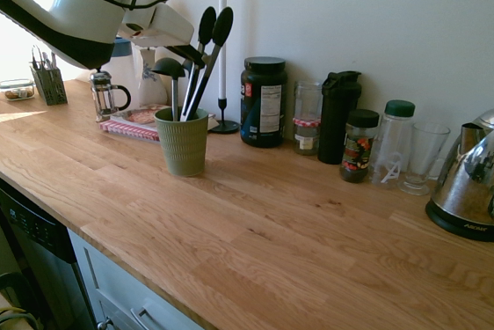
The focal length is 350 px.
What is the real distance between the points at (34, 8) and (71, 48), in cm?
7.2
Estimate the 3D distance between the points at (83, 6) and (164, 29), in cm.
15.1
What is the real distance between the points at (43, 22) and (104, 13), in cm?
9.0
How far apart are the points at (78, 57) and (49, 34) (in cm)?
5.1
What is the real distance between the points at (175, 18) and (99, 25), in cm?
15.6
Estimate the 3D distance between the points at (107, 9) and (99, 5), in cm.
1.2
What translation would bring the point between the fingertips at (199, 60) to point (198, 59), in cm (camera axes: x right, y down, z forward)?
-0.2, 0.3, -1.3
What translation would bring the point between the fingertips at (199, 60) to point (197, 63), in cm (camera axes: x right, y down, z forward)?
-0.5, 1.1, -0.8
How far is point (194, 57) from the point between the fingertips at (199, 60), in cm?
2.4
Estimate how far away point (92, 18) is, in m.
0.509
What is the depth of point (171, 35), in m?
0.629
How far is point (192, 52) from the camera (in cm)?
75.8
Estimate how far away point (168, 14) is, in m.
0.616
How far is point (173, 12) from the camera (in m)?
0.620
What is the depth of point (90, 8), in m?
0.504
